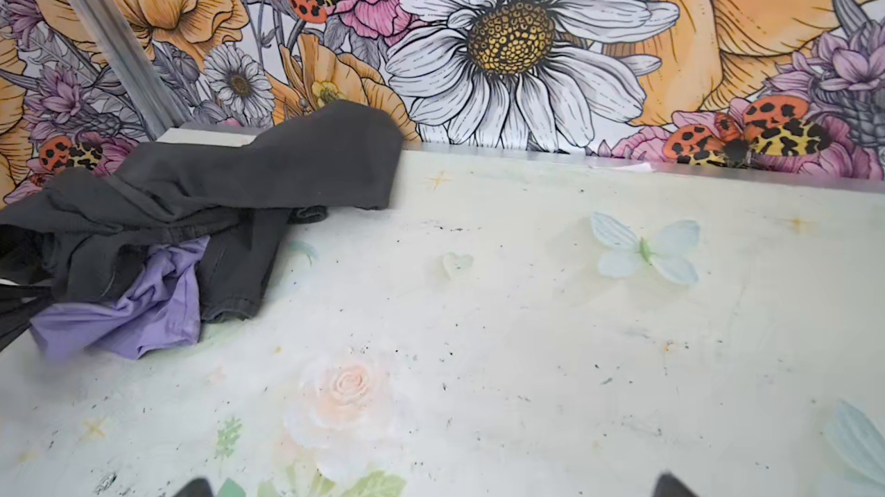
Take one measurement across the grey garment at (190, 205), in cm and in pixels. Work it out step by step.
Actual span ≈ 17.8 cm
Edge pixels: (177, 143), (216, 320)
Span in pixels = sqrt((216 - 177)^2 + (320 - 143)^2) = 181 px
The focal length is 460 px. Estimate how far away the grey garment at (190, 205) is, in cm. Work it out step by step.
Distance = focal length * actual span / span in pixels = 460 * 17.8 / 181 = 45.2 cm
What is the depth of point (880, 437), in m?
0.322
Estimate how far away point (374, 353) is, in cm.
43.6
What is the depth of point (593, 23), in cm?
48.8
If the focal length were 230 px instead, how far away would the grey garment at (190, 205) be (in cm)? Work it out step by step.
Distance = focal length * actual span / span in pixels = 230 * 17.8 / 181 = 22.6 cm
